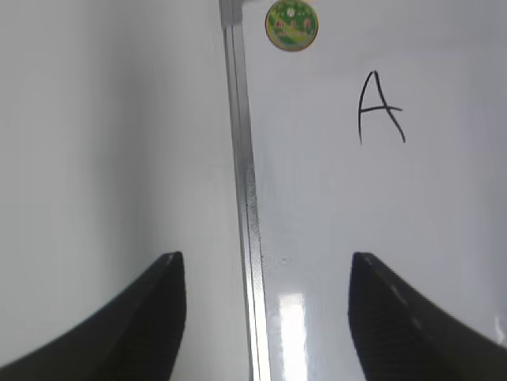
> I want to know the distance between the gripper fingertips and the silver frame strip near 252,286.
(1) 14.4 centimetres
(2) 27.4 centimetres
(2)
